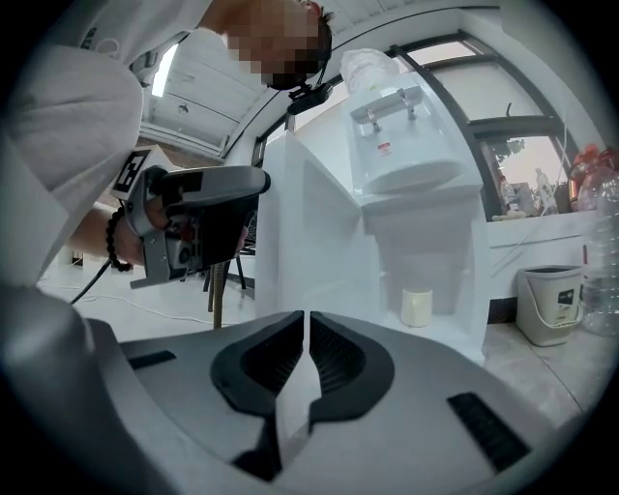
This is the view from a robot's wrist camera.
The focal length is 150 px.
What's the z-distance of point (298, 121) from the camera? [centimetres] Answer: 179.3
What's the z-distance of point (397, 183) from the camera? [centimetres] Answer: 28.3
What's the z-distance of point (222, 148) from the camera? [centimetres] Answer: 260.3
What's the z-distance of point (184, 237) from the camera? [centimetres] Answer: 13.4
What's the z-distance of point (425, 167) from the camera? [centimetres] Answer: 23.4
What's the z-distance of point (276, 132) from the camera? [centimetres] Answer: 220.5
